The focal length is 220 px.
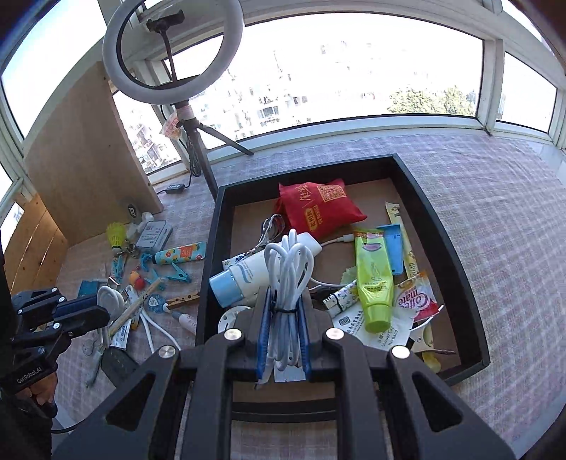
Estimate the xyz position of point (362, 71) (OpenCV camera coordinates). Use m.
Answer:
(0.182, -0.382, 0.377)

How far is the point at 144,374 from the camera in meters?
0.05

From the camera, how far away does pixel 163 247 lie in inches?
15.21

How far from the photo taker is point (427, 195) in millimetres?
318

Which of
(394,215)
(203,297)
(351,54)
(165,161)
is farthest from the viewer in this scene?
(165,161)

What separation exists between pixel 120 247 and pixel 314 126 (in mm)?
555

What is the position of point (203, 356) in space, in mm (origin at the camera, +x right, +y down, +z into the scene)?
(-28, 42, 64)

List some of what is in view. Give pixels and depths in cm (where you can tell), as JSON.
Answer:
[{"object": "black tray", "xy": [443, 254], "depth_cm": 21.5}, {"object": "white bottle", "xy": [261, 268]}]

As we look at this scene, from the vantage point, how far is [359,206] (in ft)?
1.10

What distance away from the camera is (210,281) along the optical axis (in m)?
0.24

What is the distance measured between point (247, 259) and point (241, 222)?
0.13 meters

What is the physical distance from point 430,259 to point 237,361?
0.928 ft

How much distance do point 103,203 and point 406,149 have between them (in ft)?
2.51

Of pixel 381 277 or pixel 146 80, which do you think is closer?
pixel 381 277

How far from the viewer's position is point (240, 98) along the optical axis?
433mm

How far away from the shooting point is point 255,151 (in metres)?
0.51

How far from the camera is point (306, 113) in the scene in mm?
474

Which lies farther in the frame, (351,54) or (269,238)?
(351,54)
